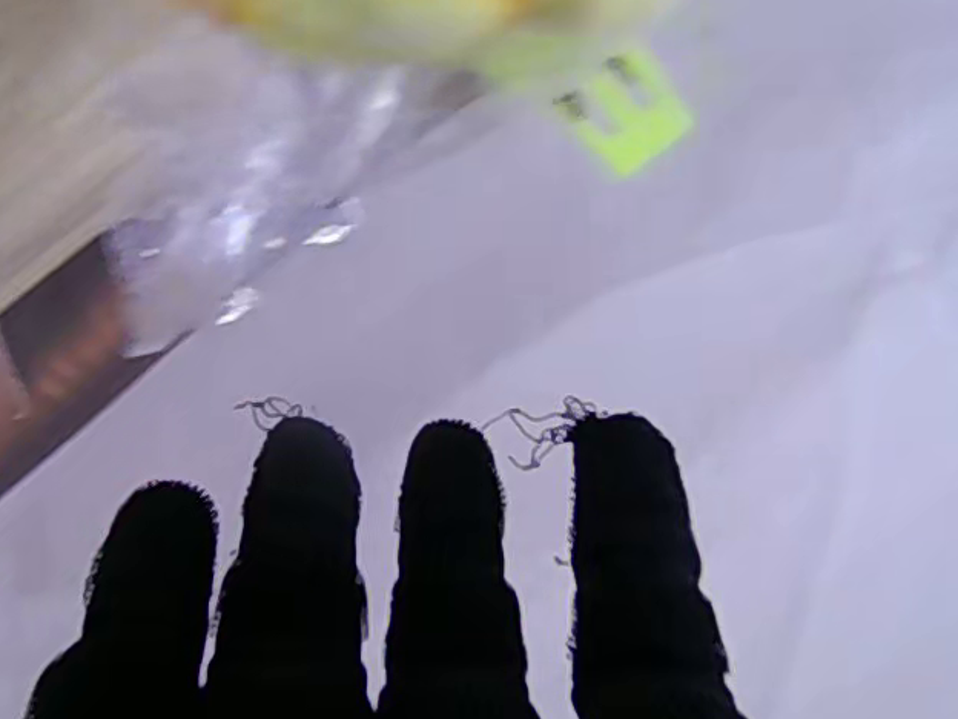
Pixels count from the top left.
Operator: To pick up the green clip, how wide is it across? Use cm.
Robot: 4.5 cm
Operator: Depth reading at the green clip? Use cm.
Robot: 36.3 cm
